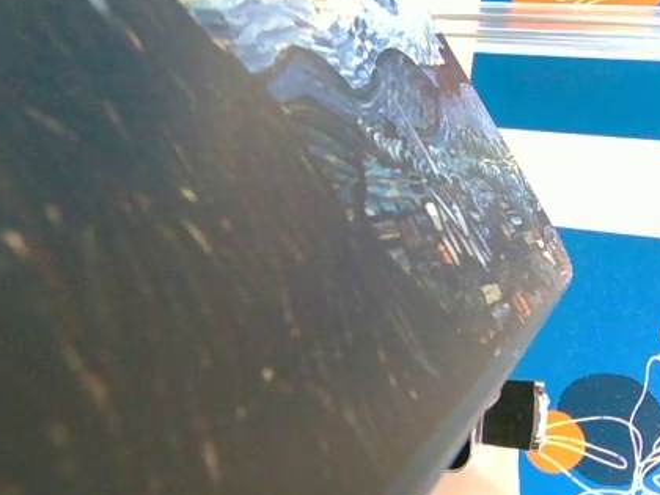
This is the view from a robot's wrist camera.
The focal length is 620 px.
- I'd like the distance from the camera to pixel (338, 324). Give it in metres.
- 0.067 metres, roughly.
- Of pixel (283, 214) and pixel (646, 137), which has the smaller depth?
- Pixel (283, 214), it seems.
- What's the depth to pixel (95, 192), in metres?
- About 0.051 metres.
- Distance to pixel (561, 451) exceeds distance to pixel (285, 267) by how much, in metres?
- Something like 0.552 metres.
